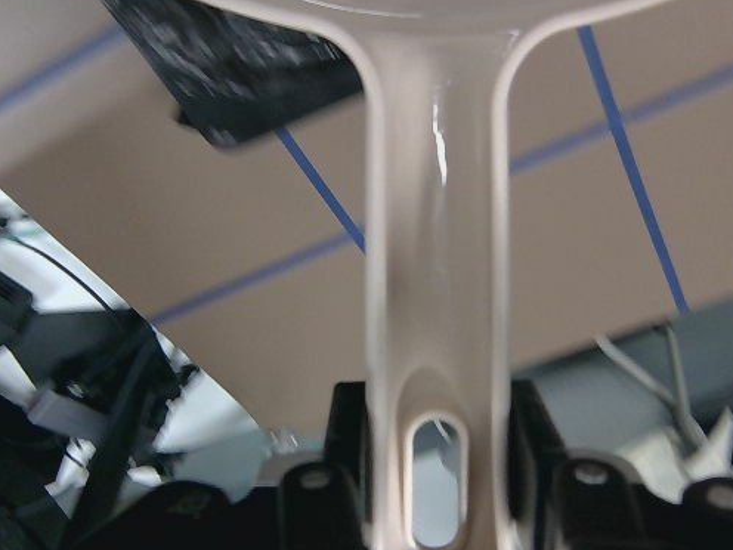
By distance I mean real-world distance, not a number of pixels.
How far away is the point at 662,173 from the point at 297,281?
325mm

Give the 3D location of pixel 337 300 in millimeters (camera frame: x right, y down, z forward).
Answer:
(-27, 24, 643)

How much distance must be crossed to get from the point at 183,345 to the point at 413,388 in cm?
57.5

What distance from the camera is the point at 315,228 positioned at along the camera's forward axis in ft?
1.949

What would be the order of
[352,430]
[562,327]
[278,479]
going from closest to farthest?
[278,479]
[352,430]
[562,327]

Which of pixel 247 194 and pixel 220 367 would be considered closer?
pixel 247 194

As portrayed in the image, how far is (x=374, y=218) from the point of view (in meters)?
0.150

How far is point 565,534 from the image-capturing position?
3.73 inches

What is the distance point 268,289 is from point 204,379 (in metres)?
0.204

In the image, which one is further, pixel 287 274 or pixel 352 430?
pixel 287 274

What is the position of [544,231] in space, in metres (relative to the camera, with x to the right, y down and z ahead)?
(0.154, -0.038, 0.592)

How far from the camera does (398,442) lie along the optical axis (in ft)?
0.483

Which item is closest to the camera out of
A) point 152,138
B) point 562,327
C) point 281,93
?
point 281,93

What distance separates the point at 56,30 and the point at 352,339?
36.4 centimetres

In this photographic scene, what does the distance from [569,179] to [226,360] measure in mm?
376

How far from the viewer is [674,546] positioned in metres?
0.083

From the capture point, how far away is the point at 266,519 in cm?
10.3

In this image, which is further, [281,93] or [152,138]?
[152,138]

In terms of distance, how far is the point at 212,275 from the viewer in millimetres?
629

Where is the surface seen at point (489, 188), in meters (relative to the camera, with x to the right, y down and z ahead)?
(0.027, -0.019, 0.148)

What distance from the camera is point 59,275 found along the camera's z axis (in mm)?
687

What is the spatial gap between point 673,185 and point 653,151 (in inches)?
1.57

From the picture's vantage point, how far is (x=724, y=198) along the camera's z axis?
561 millimetres
